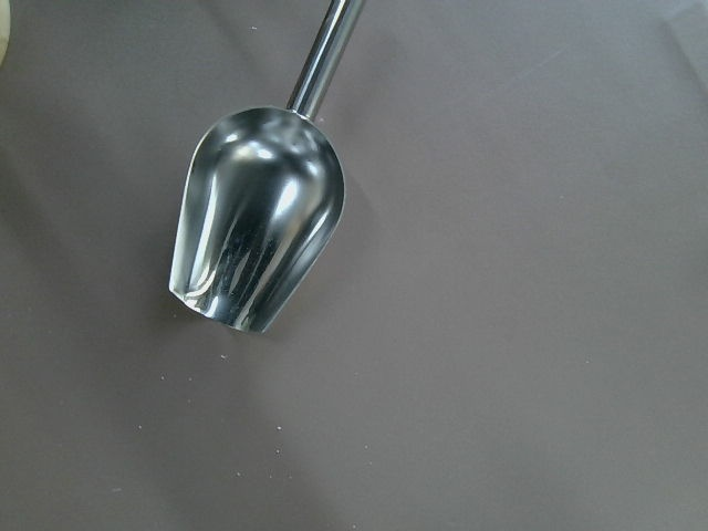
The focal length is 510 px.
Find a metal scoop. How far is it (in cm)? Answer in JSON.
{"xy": [263, 190], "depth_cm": 31.9}
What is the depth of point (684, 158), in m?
0.349
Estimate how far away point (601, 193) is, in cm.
34.9
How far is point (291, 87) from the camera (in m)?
0.346
